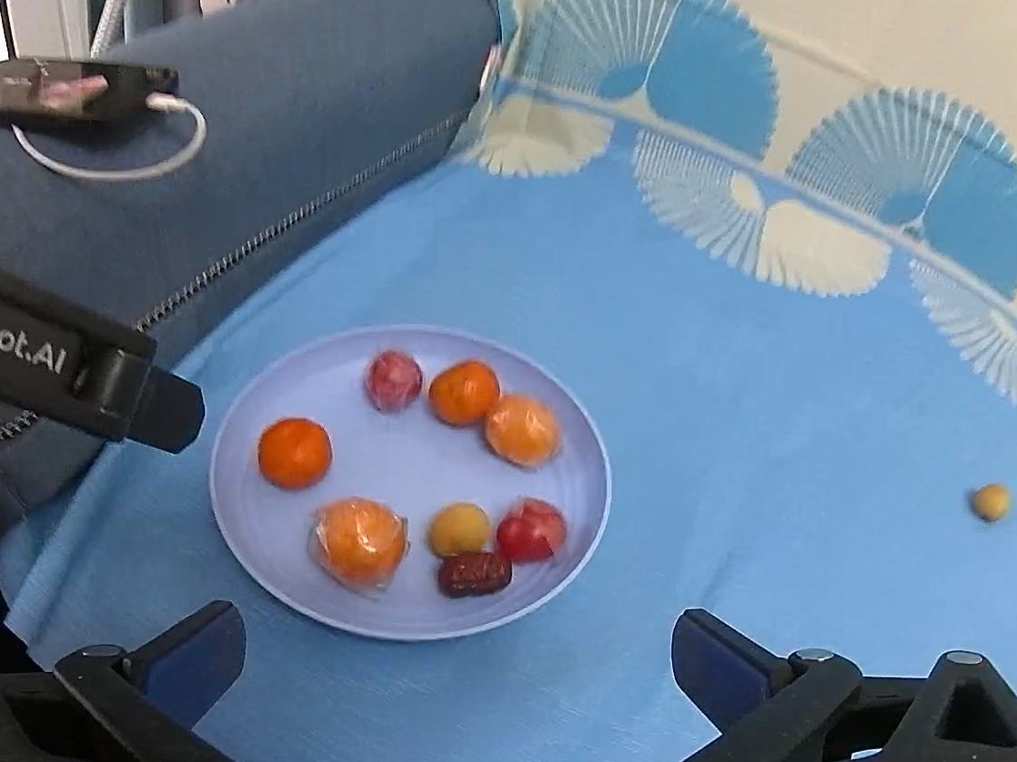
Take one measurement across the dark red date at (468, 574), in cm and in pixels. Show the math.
Physical span ~ 3.4 cm
Opposite edges: (436, 577), (512, 571)
Span in the image = sqrt((512 - 436)**2 + (577 - 571)**2) = 76 px
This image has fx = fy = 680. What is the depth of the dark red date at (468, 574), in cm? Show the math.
Distance = focal length * physical span / span in the image = 680 * 3.4 / 76 = 30.4 cm
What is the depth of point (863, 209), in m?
0.549
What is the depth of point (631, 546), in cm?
33.7
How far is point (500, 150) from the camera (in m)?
0.618
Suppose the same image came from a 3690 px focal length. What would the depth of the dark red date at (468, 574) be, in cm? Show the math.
Distance = focal length * physical span / span in the image = 3690 * 3.4 / 76 = 165.1 cm
